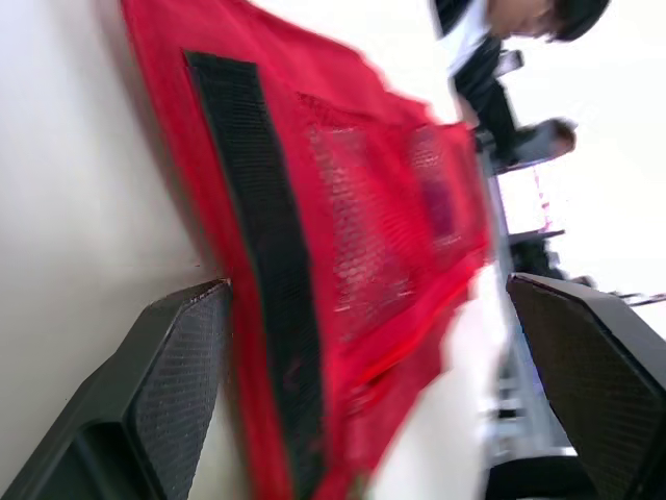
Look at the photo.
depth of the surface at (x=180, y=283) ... 93 millimeters
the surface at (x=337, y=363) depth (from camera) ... 117 millimeters
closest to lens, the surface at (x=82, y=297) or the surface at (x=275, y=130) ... the surface at (x=82, y=297)
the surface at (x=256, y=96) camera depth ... 106 millimeters
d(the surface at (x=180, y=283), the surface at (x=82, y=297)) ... 20 millimeters
